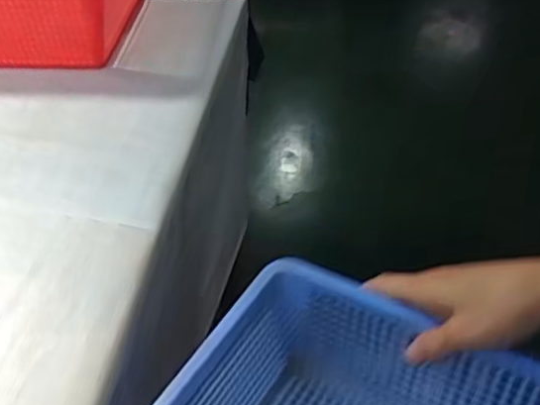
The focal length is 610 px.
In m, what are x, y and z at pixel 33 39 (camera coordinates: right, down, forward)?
(-0.290, -0.201, 0.727)

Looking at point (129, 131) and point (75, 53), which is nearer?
point (129, 131)

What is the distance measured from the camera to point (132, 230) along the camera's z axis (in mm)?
535

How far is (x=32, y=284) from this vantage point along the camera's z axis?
480 millimetres

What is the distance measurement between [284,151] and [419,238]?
22.98 inches

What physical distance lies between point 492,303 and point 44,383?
0.301 metres

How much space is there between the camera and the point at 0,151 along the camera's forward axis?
62.9 centimetres

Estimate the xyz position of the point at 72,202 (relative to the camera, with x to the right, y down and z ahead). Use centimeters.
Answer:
(-18.5, 0.0, 55.5)

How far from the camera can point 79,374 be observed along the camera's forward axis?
0.421 metres

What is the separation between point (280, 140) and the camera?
6.818ft

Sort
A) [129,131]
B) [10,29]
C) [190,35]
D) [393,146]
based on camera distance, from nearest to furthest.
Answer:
1. [129,131]
2. [10,29]
3. [190,35]
4. [393,146]

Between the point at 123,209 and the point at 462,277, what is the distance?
30.3 cm

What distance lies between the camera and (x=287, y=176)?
1921mm

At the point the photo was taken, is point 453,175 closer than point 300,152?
Yes

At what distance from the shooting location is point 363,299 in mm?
460

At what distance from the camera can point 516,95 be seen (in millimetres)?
1680

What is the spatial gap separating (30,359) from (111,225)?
0.496 ft

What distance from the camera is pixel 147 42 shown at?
1.056 metres

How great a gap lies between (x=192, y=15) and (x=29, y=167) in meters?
0.476

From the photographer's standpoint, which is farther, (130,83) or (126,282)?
(130,83)

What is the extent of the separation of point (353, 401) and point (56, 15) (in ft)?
1.722

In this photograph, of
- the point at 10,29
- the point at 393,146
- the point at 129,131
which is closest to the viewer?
the point at 129,131

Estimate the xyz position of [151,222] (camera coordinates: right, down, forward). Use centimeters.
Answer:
(-10.8, 1.8, 54.9)
